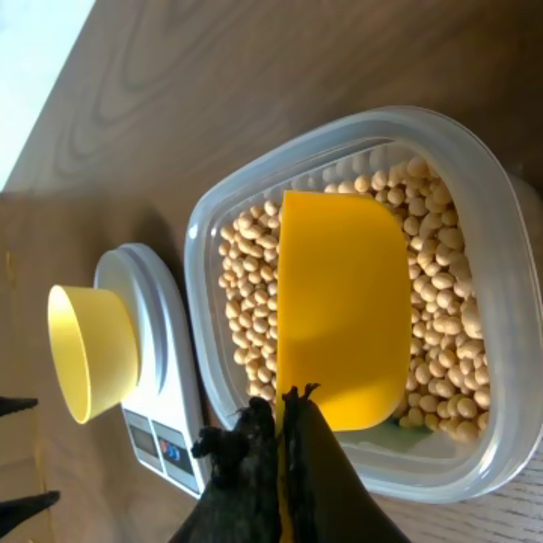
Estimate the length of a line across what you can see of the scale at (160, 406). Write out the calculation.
Real span ≈ 22.0 cm
Edge pixels: (127, 243), (183, 489)
Span in pixels = √((183 − 127)² + (489 − 243)²) = 252 px
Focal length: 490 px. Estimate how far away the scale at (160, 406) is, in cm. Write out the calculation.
Distance = focal length × real span ÷ span in pixels = 490 × 22.0 ÷ 252 = 42.8 cm
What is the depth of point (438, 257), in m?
0.155
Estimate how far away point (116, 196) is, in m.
0.517
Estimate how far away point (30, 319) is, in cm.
100.1
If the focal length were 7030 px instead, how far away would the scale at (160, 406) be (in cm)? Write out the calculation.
Distance = focal length × real span ÷ span in pixels = 7030 × 22.0 ÷ 252 = 613.7 cm
